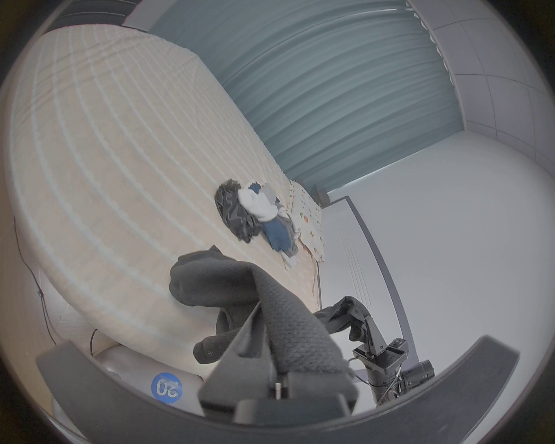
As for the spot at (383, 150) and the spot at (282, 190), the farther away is the spot at (383, 150).
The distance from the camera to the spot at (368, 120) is 1.2 metres.
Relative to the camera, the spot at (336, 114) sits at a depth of 1.3 metres.
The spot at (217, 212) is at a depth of 0.5 metres.
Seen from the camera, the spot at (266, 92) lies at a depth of 1.2 metres.
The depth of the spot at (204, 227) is 0.4 metres.
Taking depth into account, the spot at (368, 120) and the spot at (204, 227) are 1.8 metres apart.
